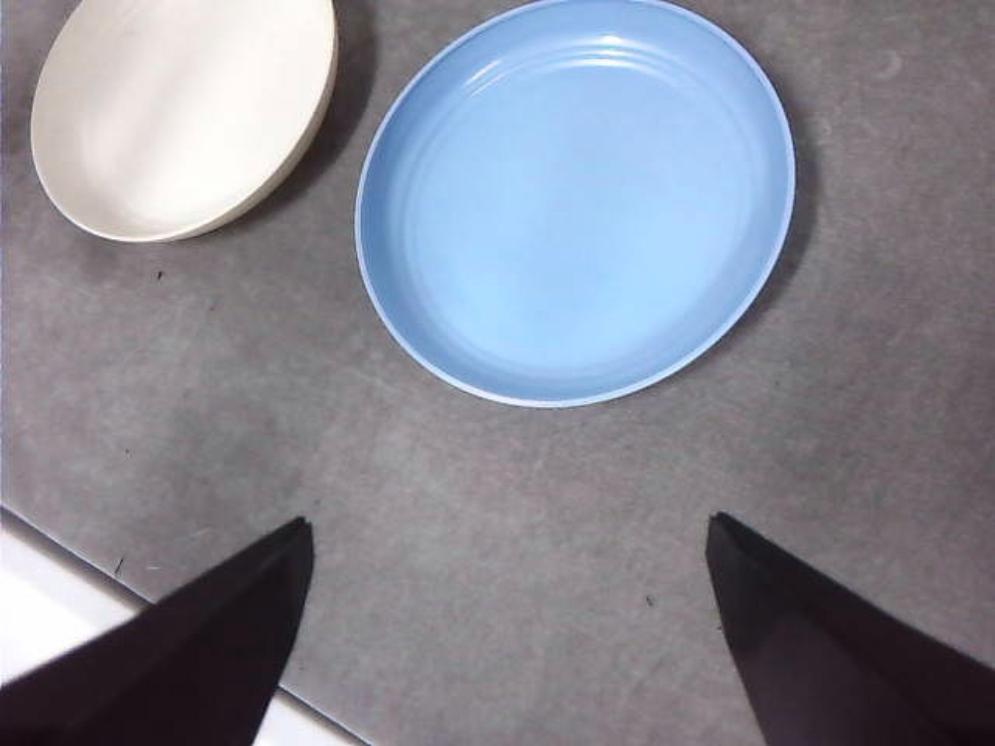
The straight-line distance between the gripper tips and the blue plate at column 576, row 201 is 0.243 m.
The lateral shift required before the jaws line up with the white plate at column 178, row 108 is 0.198 m to the left.
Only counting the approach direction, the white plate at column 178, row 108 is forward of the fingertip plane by 0.345 m.
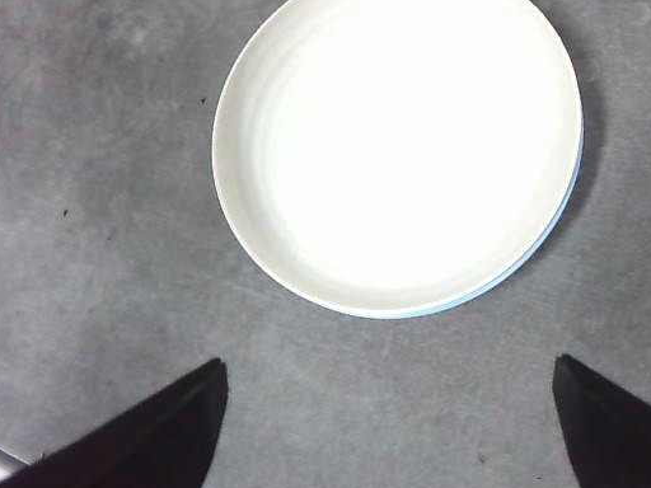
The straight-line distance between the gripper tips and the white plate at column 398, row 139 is 0.233 m.
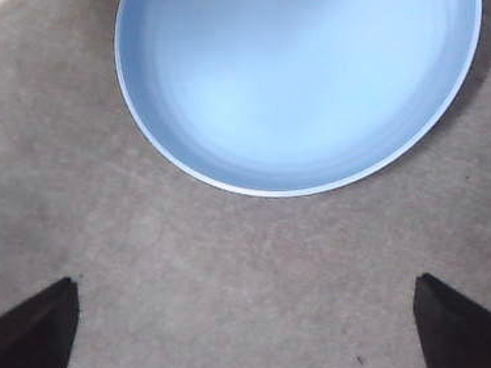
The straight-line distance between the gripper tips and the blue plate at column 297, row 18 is 0.245 m.
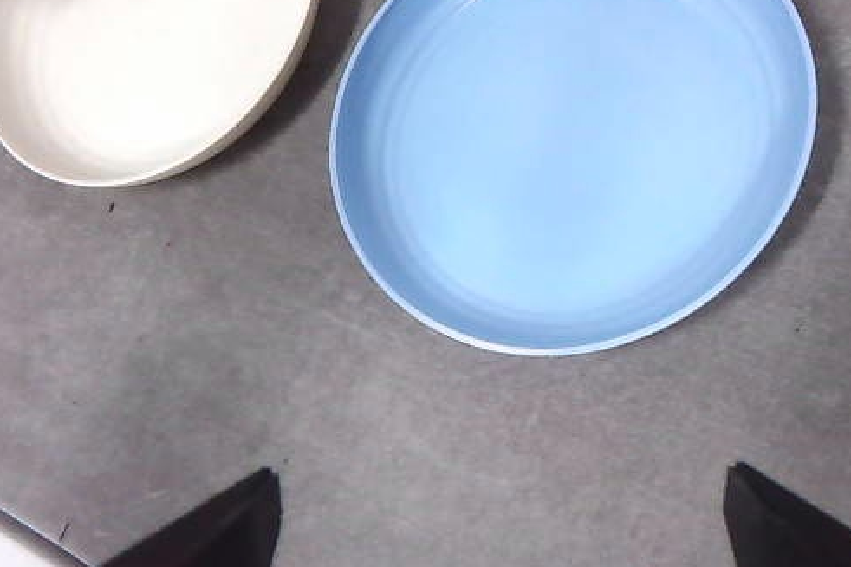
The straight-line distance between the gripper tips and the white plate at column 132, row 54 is 0.384 m.
